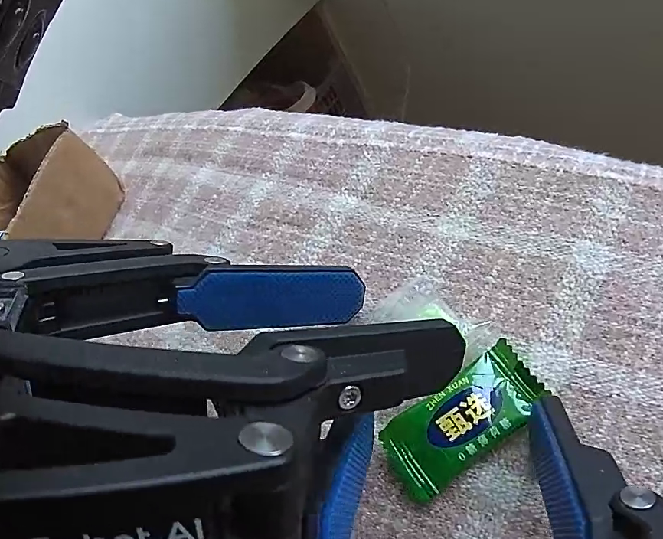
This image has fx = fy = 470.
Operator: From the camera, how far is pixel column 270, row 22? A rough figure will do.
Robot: 585 millimeters
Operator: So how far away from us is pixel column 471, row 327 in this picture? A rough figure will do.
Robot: 139 millimeters
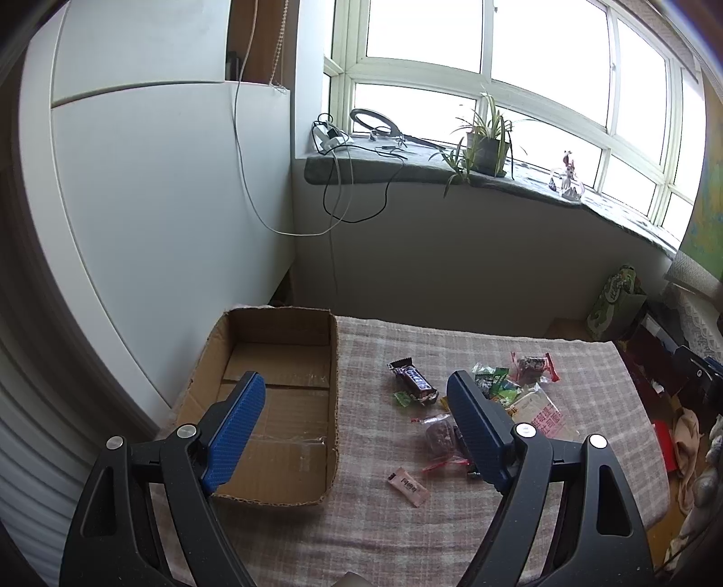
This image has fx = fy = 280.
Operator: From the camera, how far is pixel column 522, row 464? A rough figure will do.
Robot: 57 millimeters
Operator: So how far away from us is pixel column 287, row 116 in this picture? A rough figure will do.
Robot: 582 millimeters
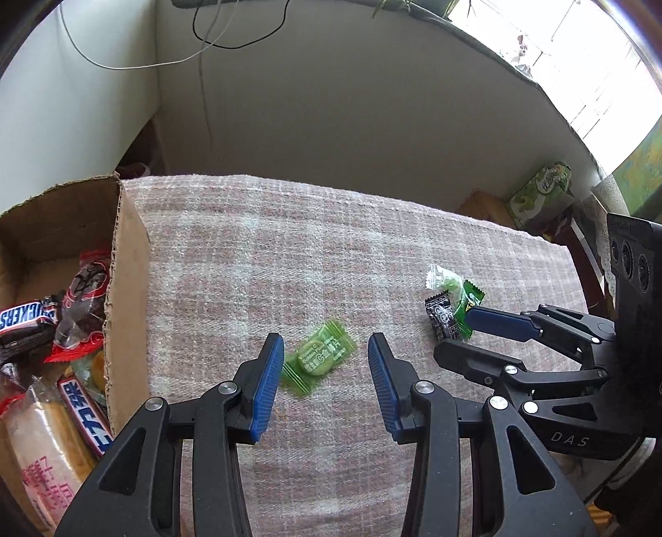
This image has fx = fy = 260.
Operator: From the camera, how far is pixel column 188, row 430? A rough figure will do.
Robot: 62 millimeters
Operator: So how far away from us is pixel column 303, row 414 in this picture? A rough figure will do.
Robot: 132 millimeters
